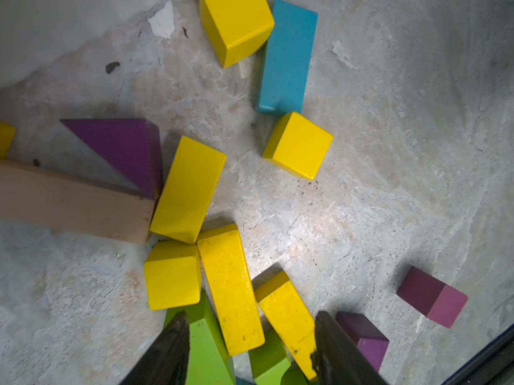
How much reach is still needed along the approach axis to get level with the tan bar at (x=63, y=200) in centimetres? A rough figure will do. 5
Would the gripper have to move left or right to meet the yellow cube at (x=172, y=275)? left
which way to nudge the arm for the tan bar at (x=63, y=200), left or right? left
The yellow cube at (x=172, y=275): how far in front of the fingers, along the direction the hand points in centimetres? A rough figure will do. 3
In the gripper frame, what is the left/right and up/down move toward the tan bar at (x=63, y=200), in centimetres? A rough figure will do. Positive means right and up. -11, 3
